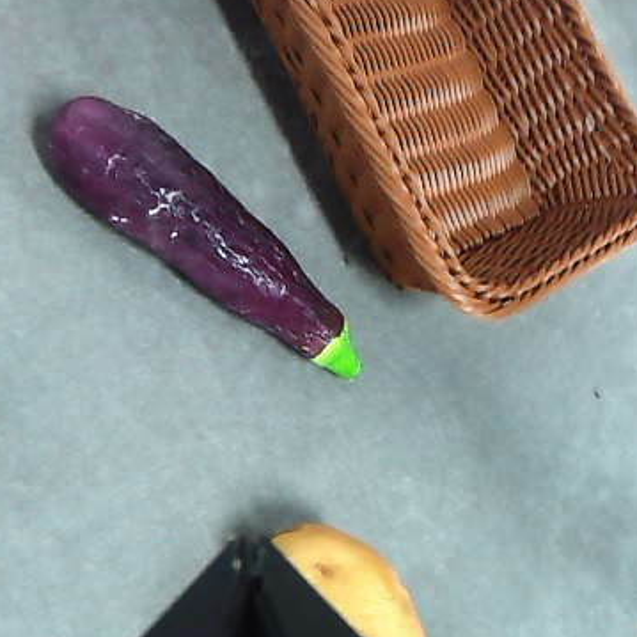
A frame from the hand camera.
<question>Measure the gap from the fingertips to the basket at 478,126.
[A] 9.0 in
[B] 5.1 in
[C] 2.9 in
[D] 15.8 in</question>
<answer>D</answer>
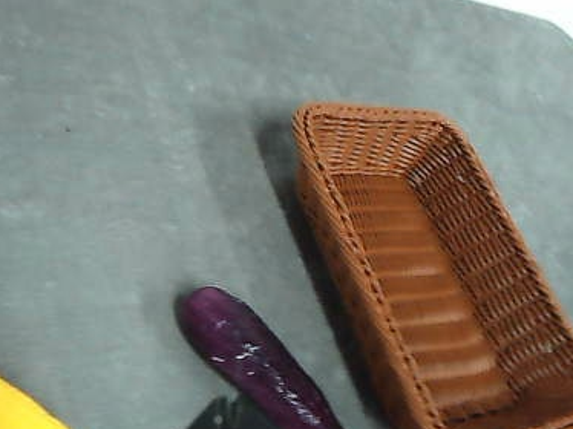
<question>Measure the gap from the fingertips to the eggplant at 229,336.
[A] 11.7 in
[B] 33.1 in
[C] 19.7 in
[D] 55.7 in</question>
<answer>A</answer>
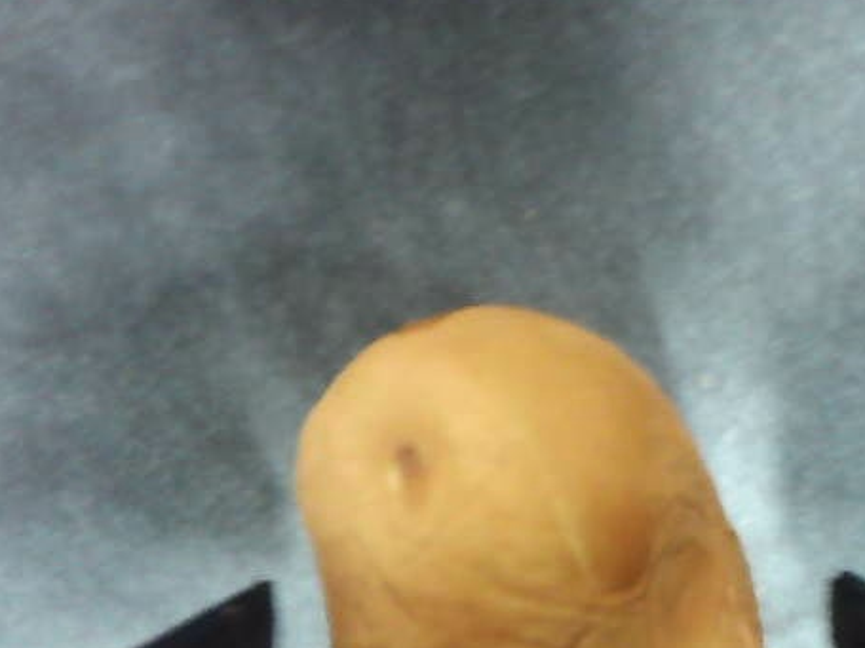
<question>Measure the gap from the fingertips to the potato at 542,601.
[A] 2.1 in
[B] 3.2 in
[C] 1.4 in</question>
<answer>C</answer>
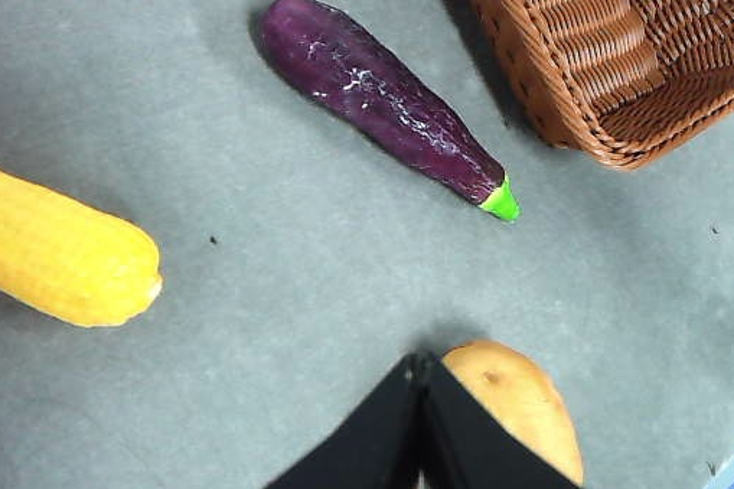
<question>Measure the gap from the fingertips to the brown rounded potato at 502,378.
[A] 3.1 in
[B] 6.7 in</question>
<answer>B</answer>
